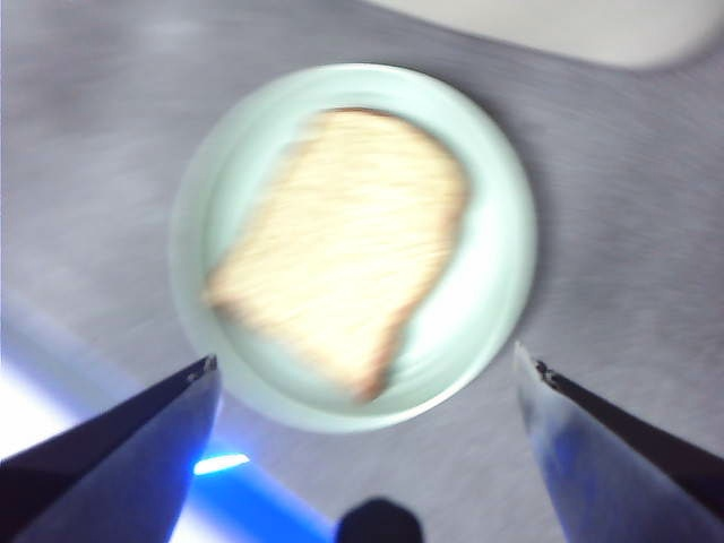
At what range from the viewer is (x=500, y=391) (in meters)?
0.27

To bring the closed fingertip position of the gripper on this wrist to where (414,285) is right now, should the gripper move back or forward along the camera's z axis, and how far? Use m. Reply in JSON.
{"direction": "forward", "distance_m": 0.130}

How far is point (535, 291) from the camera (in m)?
0.27

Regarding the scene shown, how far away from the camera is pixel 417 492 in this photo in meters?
0.09

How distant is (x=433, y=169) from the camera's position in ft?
0.88

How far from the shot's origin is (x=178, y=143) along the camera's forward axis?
34.6 centimetres

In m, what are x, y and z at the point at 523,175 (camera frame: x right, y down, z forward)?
(0.081, -0.050, 0.273)

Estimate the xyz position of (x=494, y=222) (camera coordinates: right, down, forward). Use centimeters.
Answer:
(6.5, -2.5, 26.7)

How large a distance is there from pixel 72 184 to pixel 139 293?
0.341ft

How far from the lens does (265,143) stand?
315 millimetres

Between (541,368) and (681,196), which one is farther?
(681,196)

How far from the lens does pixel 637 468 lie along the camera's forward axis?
64 millimetres

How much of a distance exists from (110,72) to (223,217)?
155mm

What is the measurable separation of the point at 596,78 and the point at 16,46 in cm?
43.5

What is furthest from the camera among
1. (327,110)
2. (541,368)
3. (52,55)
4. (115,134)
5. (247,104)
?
(52,55)

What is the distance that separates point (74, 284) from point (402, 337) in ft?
0.81

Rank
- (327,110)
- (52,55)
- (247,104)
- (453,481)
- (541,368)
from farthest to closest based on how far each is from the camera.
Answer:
(52,55)
(247,104)
(327,110)
(541,368)
(453,481)

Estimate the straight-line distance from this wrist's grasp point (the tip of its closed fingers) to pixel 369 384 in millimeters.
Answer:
137

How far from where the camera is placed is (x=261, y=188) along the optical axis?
315mm

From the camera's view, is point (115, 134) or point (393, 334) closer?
point (393, 334)

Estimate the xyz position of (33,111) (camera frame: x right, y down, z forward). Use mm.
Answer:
(-262, -123, 397)

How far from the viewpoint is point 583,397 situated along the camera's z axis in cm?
8.0

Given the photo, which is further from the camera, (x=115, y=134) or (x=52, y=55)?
(x=52, y=55)

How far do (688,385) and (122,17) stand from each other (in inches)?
16.83

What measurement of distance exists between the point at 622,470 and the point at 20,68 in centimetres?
49.7

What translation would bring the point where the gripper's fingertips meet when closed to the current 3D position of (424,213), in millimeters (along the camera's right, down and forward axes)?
(28, -56, 133)

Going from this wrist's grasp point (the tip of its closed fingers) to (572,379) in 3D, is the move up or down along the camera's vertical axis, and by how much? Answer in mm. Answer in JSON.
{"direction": "down", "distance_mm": 29}
